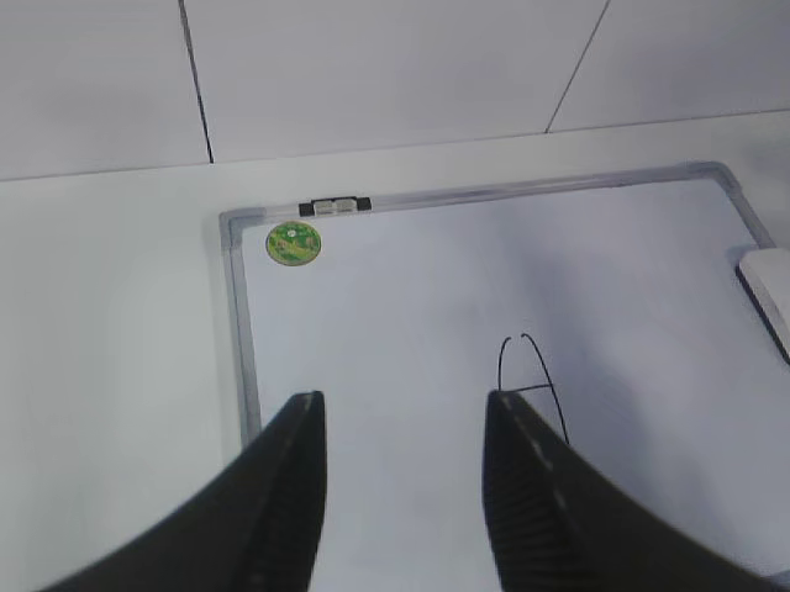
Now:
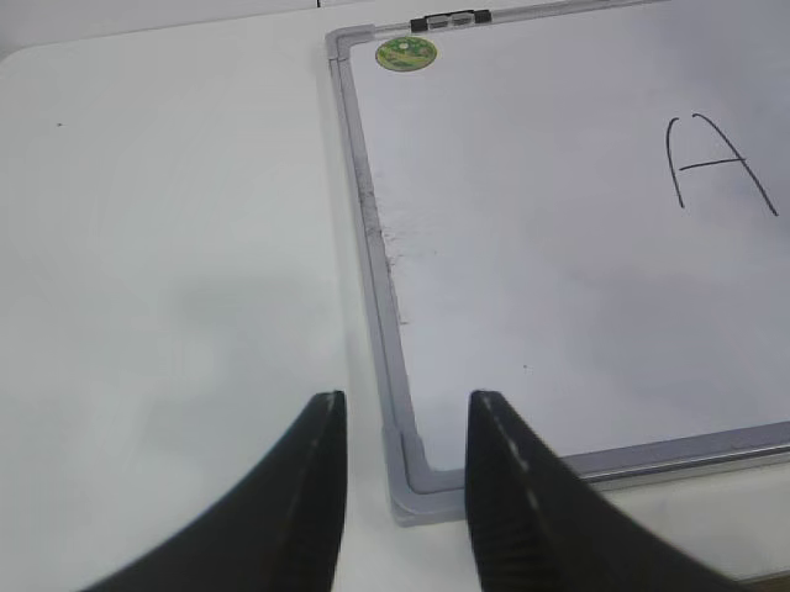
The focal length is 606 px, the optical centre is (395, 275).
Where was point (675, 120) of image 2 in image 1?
[508, 339]
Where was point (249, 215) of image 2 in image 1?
[148, 432]
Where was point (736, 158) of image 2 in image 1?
[548, 384]
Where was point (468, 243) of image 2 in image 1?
[339, 471]
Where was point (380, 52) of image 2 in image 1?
[270, 239]
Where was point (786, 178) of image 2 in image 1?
[581, 405]
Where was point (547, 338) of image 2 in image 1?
[395, 570]
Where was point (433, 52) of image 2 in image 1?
[318, 244]
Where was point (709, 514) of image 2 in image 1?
out of view
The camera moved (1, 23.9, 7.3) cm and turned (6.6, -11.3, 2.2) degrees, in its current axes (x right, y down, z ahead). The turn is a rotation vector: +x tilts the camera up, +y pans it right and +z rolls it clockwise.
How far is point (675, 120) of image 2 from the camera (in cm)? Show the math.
In image 1: (508, 339)
Lens distortion: small
Corrected for the turn = (508, 339) rotated by (-6.6, 11.3, -2.2) degrees = (646, 410)
Parallax in y = 410 - 120 = 290 px
Pixels from centre = 410 - 275 = 135 px
Depth = (focal length × move down - pixels from centre × move ahead) / parallax = (606 × 23.9 - 135 × 7.3) / 290 = (14483.4 - 985.5) / 290 = 13497.9 / 290 = 46.5 cm
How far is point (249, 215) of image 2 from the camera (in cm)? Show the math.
In image 1: (148, 432)
Lens distortion: small
Corrected for the turn = (148, 432) rotated by (-6.6, 11.3, -2.2) degrees = (280, 505)
Parallax in y = 505 - 215 = 290 px
Pixels from centre = 505 - 275 = 230 px
Depth = (focal length × move down - pixels from centre × move ahead) / parallax = (606 × 23.9 - 230 × 7.3) / 290 = (14483.4 - 1679) / 290 = 12804.4 / 290 = 44.2 cm
